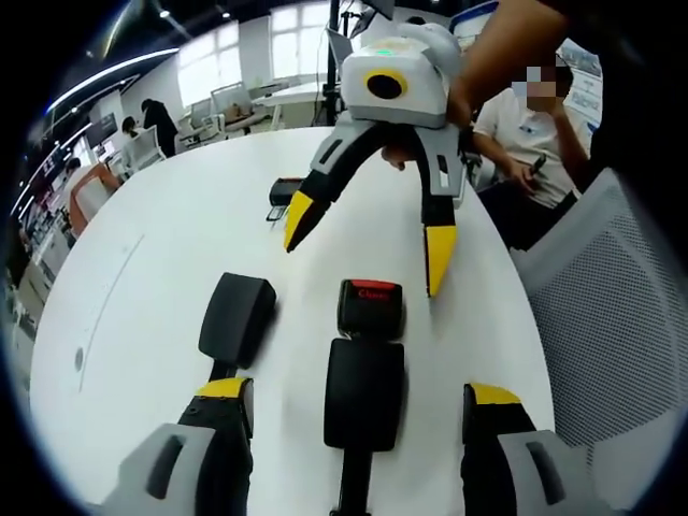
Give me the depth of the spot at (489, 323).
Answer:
The z-distance from the camera to the spot at (489, 323) is 7.4 inches.
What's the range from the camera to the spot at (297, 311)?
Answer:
From the viewpoint of this photo, the spot at (297, 311) is 7.6 inches away.
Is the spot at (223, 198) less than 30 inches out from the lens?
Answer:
yes
